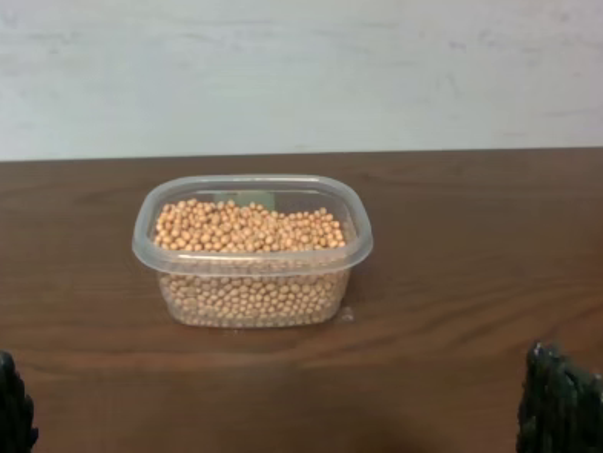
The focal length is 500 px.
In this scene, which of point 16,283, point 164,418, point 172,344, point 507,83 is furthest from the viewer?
point 507,83

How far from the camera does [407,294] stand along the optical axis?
39.5 centimetres

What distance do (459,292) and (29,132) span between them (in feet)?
1.634

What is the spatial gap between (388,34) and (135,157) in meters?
0.330

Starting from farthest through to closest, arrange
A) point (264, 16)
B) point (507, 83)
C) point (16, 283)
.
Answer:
point (507, 83), point (264, 16), point (16, 283)

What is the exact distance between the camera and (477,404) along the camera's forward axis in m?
0.305

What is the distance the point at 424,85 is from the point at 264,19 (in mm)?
205

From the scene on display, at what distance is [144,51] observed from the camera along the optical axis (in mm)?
539

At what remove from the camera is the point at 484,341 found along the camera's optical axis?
0.353 metres

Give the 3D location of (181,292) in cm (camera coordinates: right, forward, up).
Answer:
(-8.0, 32.5, -4.4)

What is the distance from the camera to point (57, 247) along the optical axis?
1.406 feet

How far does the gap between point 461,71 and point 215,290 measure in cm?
43.7

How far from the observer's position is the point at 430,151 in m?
0.645

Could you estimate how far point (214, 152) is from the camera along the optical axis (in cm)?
60.9

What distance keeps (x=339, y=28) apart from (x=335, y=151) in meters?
0.146

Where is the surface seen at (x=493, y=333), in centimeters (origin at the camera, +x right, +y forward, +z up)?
(13.4, 36.0, -7.6)

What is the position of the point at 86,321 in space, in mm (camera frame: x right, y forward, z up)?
(-156, 349, -69)

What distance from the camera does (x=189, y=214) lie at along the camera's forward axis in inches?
14.00

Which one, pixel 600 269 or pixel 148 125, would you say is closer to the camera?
pixel 600 269

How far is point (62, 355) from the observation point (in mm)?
321

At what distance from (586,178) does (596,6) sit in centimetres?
19.6

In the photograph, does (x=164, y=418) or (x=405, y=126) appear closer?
(x=164, y=418)
